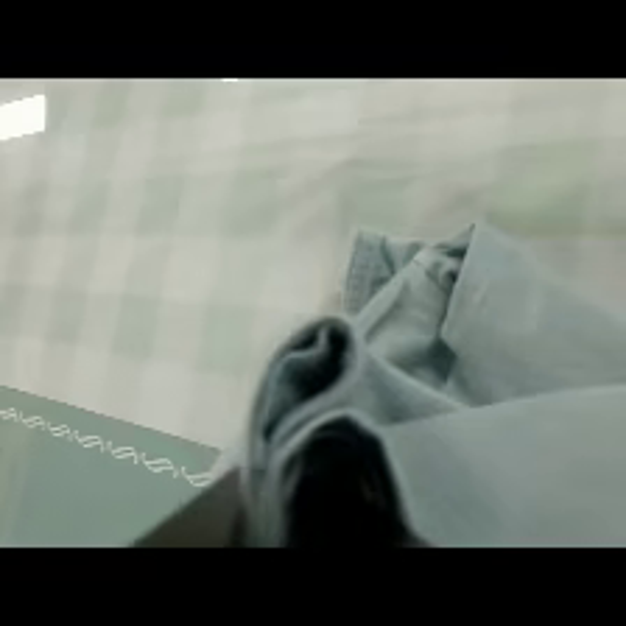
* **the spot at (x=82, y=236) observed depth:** 0.470 m
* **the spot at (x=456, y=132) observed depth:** 0.276 m
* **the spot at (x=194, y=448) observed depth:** 0.357 m
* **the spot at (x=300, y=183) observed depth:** 0.331 m
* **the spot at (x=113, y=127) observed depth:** 0.465 m
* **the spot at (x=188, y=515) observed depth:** 0.148 m
